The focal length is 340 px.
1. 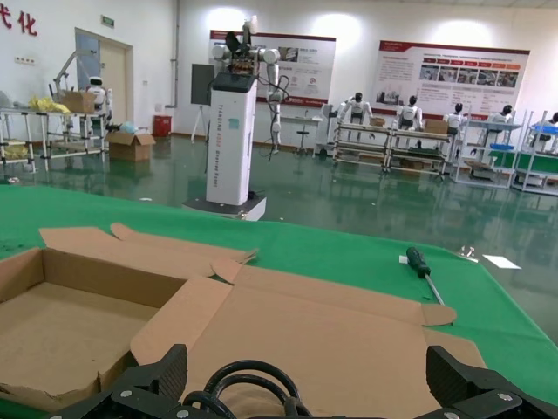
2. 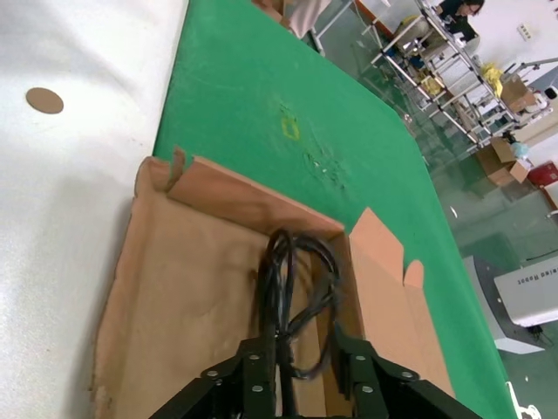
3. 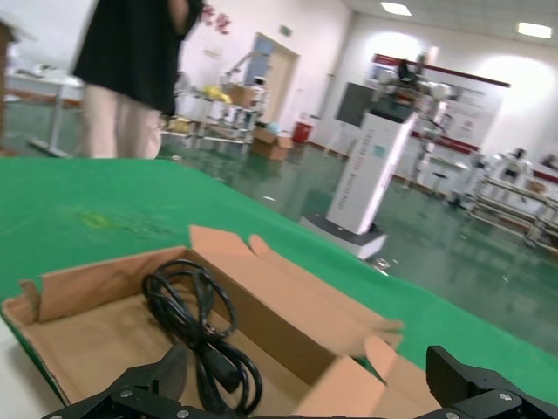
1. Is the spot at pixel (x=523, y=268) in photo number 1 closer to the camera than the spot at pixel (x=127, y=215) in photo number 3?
no
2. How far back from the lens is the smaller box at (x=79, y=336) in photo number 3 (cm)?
33 cm
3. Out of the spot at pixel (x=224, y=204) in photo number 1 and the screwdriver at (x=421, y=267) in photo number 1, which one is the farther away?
the spot at pixel (x=224, y=204) in photo number 1
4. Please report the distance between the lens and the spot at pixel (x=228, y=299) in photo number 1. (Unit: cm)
40 cm
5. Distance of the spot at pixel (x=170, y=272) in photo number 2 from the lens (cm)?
26 cm
